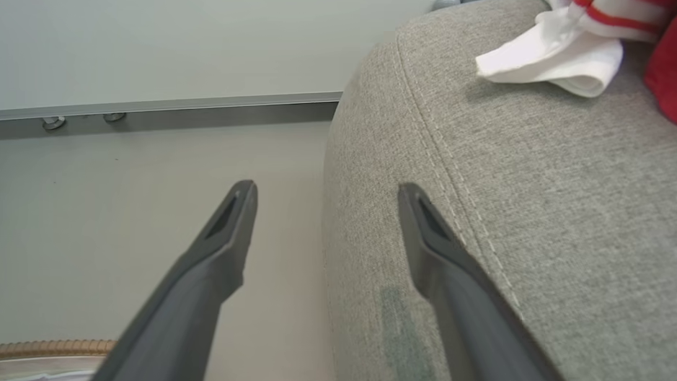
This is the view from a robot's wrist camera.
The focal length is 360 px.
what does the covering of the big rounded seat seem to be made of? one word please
fabric
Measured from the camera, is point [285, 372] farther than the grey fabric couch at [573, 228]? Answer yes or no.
yes
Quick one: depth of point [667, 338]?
approx. 4.0in
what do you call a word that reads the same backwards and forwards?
it's called a palindrome.
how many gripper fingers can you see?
there are two gripper fingers.
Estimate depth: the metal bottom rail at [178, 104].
approx. 21.9in
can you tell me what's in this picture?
a gripper with two dark fingers is held over the edge of a grey padded seat with some white and red cloth on it, next to a plain pale floor and a white panel.
